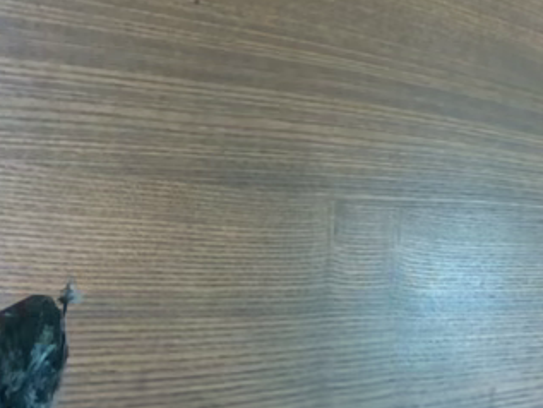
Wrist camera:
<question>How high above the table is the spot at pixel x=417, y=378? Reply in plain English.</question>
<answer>Its height is 0.0 cm.</answer>
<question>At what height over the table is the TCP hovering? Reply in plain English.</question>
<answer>I'd estimate 13.2 cm.</answer>
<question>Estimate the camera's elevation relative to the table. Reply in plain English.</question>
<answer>It's 21.7 cm up.</answer>
